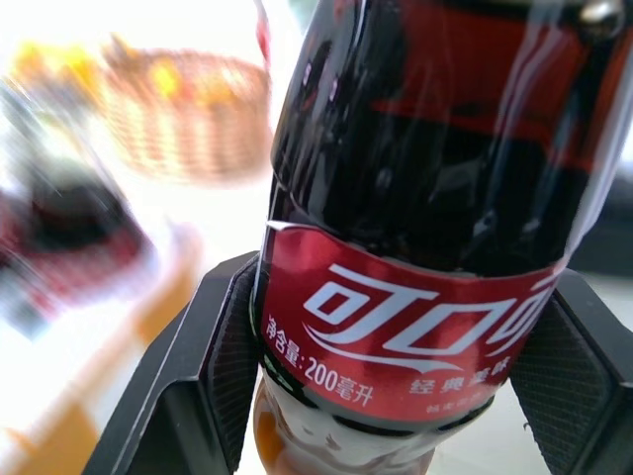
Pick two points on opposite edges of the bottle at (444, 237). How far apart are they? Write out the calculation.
True span ≈ 4.8 cm
Edge pixels: (264, 237), (581, 237)
Span in pixels = 581 − 264 = 317 px
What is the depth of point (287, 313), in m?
0.062
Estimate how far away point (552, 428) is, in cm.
6.6
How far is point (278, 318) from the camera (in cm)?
6.4
